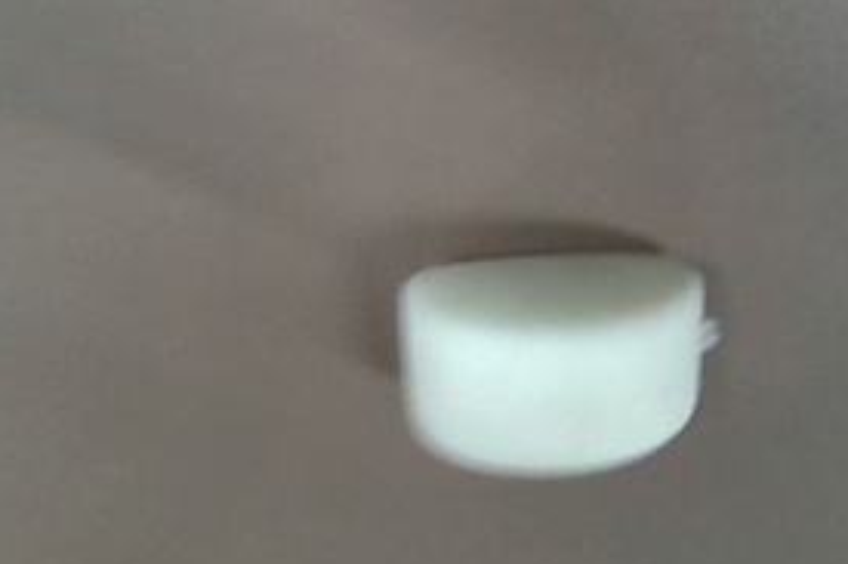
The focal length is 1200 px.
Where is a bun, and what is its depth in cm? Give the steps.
Pixel: (556, 368)
Edge pixels: (398, 373), (706, 357)
Size in pixels = √((706 - 398)² + (373 - 357)²) = 308 px
Actual size ≈ 6.5 cm
Distance from the camera = focal length · actual size / size in pixels = 1200 · 6.5 / 308 = 25.3 cm
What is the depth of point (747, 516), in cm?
28.8
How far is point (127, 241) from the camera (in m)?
0.263
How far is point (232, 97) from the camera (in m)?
0.251
